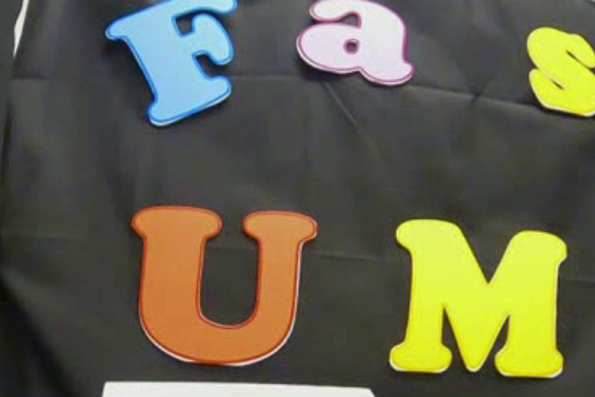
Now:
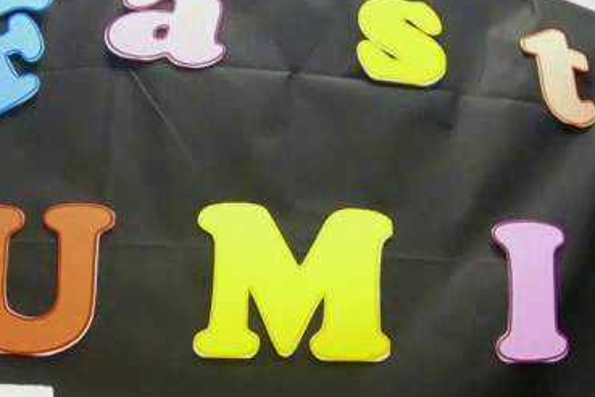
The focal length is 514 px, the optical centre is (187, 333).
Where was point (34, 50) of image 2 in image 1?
[223, 53]
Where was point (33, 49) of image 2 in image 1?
[222, 51]
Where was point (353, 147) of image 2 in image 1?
[530, 172]
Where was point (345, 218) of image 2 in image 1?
[527, 240]
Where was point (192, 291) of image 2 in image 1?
[390, 304]
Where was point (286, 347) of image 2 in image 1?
[474, 362]
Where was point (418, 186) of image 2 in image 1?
[585, 211]
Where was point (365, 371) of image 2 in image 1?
[539, 387]
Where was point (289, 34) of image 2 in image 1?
[468, 58]
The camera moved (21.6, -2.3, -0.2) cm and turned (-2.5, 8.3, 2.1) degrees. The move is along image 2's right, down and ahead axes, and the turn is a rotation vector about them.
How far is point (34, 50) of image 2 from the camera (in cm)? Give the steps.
Match in image 1: (223, 53)
Lens distortion: too large to triangulate
Depth by eye ≈ 81.3 cm
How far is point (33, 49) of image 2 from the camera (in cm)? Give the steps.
Match in image 1: (222, 51)
Lens distortion: too large to triangulate
Depth by eye ≈ 81.2 cm
